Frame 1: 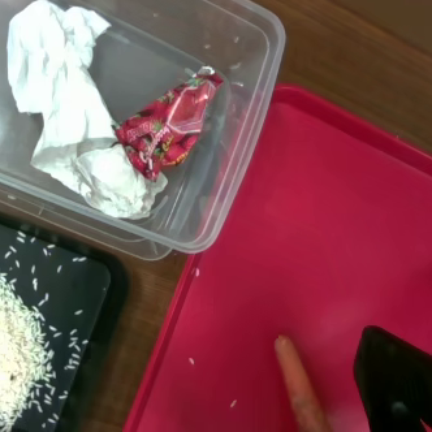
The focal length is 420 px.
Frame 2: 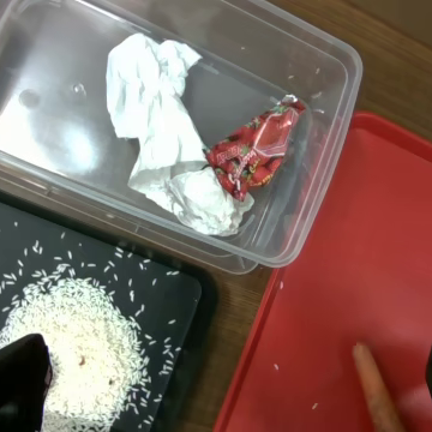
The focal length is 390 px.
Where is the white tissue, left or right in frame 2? left
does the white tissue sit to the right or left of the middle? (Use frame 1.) left
